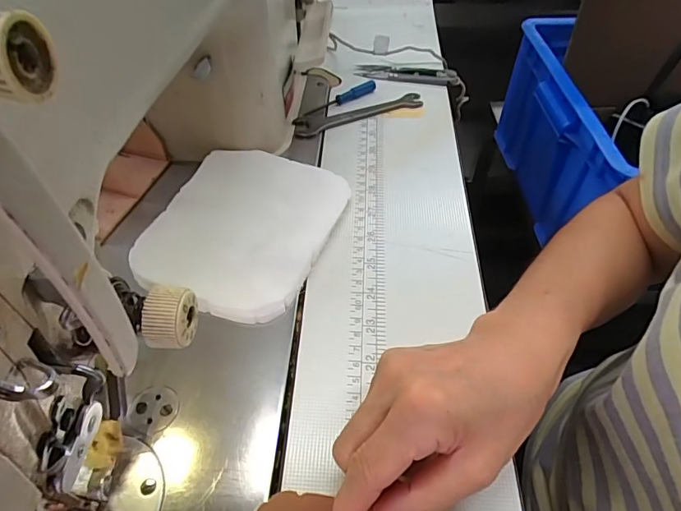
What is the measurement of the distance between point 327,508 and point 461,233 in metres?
0.205

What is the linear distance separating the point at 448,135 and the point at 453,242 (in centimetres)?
13.7

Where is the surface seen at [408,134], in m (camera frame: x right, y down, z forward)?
(0.063, -0.113, 0.425)

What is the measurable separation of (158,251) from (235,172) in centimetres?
9.1

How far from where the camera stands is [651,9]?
70.7 centimetres

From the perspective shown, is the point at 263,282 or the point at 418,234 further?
the point at 418,234

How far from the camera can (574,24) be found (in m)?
0.678

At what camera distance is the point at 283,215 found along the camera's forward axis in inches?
13.41

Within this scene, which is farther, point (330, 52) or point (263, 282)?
point (330, 52)

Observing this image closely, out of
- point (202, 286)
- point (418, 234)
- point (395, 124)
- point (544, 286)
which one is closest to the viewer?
point (544, 286)

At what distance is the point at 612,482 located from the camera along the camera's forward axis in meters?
0.250

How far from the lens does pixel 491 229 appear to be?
1.162 m

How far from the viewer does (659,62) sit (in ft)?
2.586

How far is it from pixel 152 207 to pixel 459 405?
27.4 cm

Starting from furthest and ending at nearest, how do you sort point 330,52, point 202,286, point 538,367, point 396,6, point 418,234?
point 396,6
point 330,52
point 418,234
point 202,286
point 538,367

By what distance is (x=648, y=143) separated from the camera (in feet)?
1.014

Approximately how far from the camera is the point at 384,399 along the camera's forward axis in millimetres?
201

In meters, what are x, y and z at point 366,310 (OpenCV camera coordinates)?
(0.017, 0.036, 0.298)

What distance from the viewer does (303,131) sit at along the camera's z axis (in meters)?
0.413

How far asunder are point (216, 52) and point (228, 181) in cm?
9.2

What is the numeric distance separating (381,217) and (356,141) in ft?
0.307

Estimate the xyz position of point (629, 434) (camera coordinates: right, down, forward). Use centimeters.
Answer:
(14.7, 9.1, 23.3)

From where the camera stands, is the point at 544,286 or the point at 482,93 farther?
the point at 482,93
